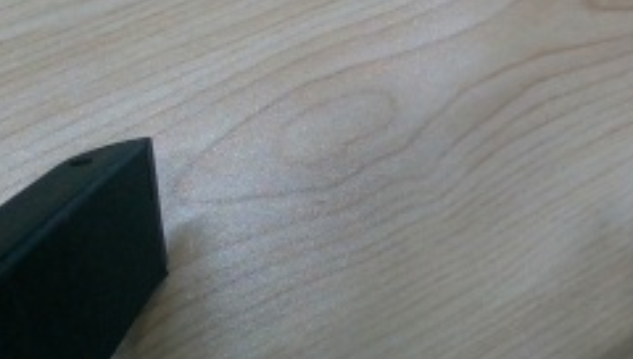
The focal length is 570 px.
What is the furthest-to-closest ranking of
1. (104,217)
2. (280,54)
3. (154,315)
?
(280,54) → (154,315) → (104,217)

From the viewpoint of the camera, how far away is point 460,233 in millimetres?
100

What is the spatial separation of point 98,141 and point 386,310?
0.061 meters

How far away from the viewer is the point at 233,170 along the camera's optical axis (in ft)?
0.352

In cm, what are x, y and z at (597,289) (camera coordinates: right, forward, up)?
(4.9, 9.5, -1.9)

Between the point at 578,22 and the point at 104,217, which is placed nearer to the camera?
the point at 104,217

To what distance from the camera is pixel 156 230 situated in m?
0.086

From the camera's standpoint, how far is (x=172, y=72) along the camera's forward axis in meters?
0.117

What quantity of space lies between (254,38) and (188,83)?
0.054ft

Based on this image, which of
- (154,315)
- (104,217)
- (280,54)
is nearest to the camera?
(104,217)

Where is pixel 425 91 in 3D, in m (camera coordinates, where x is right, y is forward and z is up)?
(0.022, 0.113, 0.018)

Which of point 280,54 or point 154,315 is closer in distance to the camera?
point 154,315

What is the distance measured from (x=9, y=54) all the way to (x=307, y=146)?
6.3 cm

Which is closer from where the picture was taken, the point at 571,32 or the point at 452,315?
the point at 452,315

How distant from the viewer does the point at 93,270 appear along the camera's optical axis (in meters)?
0.074

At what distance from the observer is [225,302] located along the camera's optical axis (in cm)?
9.7

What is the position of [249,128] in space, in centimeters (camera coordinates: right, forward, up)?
(-1.2, 11.1, 1.0)

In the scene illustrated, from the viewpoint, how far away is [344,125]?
11.0cm

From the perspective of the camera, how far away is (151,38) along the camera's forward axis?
0.120 meters

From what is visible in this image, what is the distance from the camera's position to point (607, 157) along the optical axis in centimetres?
10.6

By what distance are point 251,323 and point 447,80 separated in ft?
0.195

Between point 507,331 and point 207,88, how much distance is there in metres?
0.071

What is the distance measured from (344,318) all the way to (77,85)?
6.8 cm
